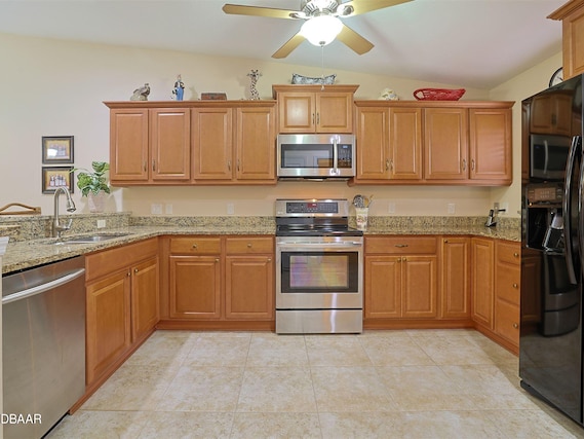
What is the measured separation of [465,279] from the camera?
9.77 feet

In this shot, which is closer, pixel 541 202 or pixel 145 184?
pixel 541 202

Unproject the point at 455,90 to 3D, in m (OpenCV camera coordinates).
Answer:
(1.67, -1.32, 3.22)

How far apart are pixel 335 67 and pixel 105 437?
368 centimetres

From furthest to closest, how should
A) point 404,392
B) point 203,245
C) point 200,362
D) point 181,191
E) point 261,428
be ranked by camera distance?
point 181,191 → point 203,245 → point 200,362 → point 404,392 → point 261,428

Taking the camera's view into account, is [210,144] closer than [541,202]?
No

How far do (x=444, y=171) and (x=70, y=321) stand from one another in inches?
131

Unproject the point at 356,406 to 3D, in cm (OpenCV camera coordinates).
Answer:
(38, 109, 182)

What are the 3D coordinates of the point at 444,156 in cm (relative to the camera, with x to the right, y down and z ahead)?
(157, -64, 321)

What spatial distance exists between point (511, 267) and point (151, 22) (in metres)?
3.82

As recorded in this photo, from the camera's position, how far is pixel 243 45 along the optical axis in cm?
321

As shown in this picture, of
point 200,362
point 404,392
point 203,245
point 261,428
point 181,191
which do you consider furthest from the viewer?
point 181,191

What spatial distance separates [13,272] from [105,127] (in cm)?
273

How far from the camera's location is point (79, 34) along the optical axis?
332 cm

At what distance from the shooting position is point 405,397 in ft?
6.29

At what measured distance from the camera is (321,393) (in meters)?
1.95

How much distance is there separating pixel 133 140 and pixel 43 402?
94.3 inches

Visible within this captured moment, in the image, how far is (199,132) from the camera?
3.12 meters

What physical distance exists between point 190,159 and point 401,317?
2577 millimetres

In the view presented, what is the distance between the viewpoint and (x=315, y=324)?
286 centimetres

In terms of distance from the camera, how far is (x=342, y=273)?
114 inches

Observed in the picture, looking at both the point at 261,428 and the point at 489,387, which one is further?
the point at 489,387

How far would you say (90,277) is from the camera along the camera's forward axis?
1.83 meters
